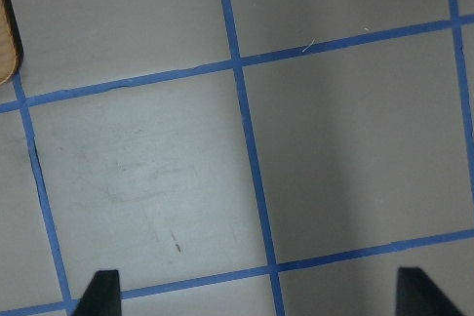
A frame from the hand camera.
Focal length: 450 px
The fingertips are 34.2 centimeters off the table.
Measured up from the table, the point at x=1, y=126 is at 0.0 centimeters.
